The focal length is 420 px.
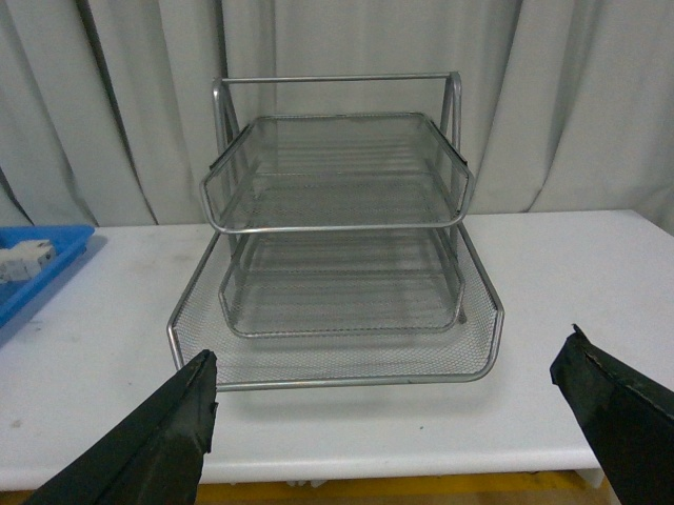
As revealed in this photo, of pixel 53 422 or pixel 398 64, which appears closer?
pixel 53 422

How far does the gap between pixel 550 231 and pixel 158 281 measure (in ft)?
2.051

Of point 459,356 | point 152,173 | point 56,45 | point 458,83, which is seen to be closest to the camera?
point 459,356

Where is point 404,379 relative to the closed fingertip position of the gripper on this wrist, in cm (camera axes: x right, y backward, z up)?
(4.3, -21.9, -7.0)

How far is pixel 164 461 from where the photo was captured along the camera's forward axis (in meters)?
0.075

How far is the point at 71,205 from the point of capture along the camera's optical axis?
71.3 cm

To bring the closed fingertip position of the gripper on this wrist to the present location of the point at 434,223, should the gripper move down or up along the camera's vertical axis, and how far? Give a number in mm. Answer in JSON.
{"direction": "up", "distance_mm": 54}

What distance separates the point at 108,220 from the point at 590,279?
77.7 centimetres

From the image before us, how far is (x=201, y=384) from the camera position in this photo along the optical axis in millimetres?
89

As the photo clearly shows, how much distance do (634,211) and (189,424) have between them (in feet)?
2.874

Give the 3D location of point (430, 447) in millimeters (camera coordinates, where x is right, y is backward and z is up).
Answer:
(81, -366, -167)

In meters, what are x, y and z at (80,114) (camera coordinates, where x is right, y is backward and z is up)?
(-0.386, -0.625, 0.216)

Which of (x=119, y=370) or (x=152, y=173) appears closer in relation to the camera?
(x=119, y=370)

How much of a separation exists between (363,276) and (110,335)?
1.094 ft

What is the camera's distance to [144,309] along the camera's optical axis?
0.547 meters

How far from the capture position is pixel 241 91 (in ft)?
2.057

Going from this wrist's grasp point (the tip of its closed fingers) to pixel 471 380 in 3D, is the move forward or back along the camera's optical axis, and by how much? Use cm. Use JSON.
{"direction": "forward", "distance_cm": 21.2}

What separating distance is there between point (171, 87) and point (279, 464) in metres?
0.543

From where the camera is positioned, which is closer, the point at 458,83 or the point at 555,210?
the point at 458,83

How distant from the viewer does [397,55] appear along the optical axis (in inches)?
23.94

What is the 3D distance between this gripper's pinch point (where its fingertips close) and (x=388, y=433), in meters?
0.314

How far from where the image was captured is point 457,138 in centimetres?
50.4

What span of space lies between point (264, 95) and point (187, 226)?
27.1 centimetres

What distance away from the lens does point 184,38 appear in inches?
22.61

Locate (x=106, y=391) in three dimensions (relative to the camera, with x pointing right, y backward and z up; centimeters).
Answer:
(-23.9, -43.1, -14.0)

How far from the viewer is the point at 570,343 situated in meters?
0.098

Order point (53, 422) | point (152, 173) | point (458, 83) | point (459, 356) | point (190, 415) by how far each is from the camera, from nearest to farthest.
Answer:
point (190, 415) → point (459, 356) → point (53, 422) → point (458, 83) → point (152, 173)
